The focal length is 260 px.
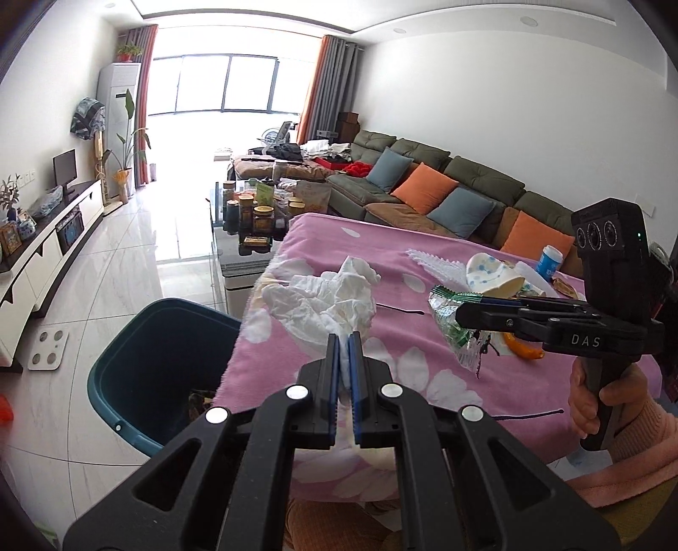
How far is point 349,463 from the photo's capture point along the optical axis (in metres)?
0.144

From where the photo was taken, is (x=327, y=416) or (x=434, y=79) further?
(x=434, y=79)

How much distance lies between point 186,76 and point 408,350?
5.127m

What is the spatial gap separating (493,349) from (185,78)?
5186 millimetres

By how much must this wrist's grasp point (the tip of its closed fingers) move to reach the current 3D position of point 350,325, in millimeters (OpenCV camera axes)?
(5, -7, 6)

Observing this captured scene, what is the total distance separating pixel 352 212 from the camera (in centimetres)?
202.0

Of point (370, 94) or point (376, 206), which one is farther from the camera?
point (370, 94)

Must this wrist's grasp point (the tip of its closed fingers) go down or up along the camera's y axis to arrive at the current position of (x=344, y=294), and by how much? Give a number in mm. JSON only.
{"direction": "up", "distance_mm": 22}

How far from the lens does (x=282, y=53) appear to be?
319.2cm

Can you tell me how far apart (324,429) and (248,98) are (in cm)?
512.2

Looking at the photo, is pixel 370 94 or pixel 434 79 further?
pixel 370 94

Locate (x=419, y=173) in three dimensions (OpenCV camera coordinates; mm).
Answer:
(616, -794, 1904)

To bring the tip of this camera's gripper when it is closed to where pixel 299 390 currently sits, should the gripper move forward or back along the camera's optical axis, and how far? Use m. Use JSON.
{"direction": "back", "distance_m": 0.052}

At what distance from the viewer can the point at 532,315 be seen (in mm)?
134

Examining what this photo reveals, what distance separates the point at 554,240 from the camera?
43.69 inches

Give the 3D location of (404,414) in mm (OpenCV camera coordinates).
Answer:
(19, 44, 71)

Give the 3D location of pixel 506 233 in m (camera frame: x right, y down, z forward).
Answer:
(1.049, -0.254, 1.414)

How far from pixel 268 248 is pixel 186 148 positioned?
407.2 centimetres

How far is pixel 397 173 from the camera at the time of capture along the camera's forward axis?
211.0cm

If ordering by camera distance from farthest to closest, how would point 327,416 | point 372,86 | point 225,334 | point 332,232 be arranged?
1. point 372,86
2. point 332,232
3. point 225,334
4. point 327,416

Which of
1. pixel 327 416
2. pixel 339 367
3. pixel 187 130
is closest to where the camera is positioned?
pixel 327 416

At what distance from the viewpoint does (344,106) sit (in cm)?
324.7

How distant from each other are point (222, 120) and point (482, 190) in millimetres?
4310

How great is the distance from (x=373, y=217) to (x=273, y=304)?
1.707 meters

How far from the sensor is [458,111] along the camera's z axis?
1.863m

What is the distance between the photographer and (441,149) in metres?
2.000

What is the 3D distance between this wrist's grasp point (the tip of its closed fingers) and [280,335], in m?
0.119
